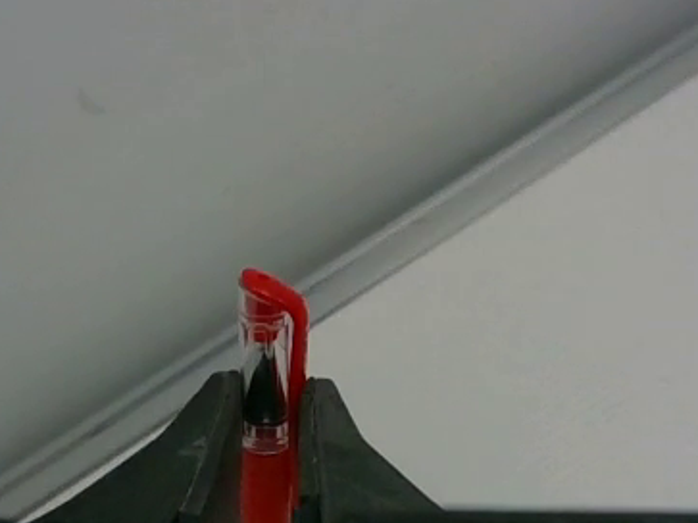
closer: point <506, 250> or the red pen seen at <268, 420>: the red pen seen at <268, 420>
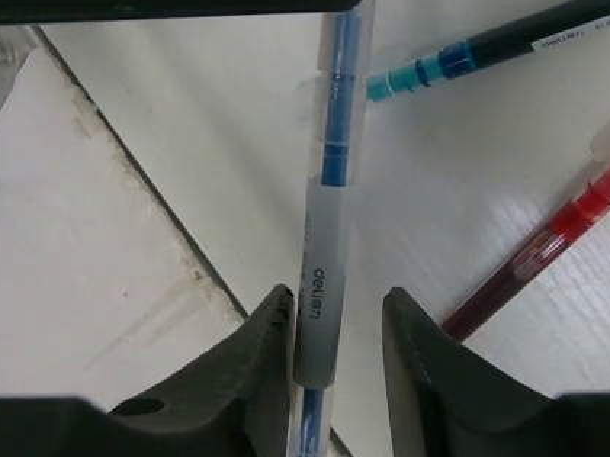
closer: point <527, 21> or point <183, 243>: point <527, 21>
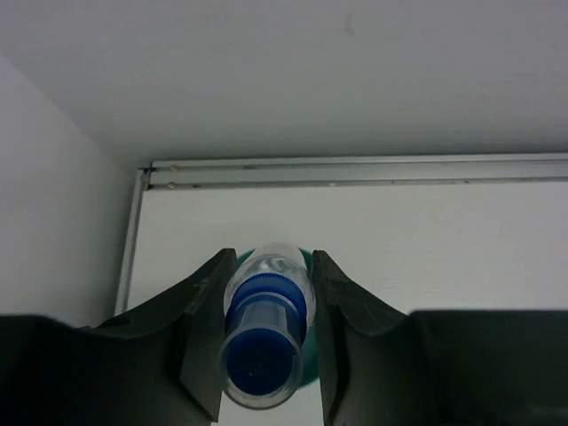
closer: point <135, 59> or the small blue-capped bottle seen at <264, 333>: the small blue-capped bottle seen at <264, 333>
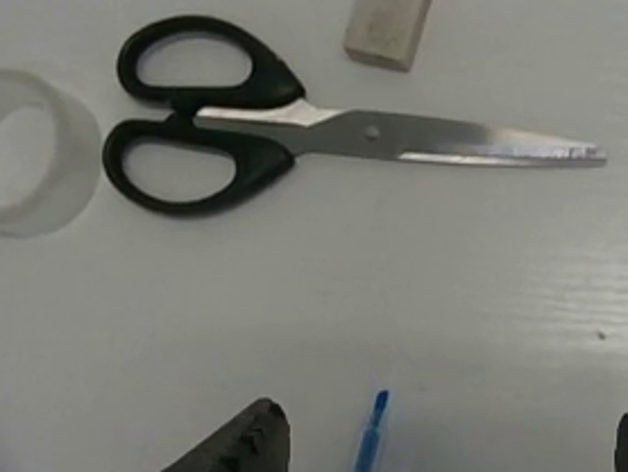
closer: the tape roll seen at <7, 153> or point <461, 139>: point <461, 139>
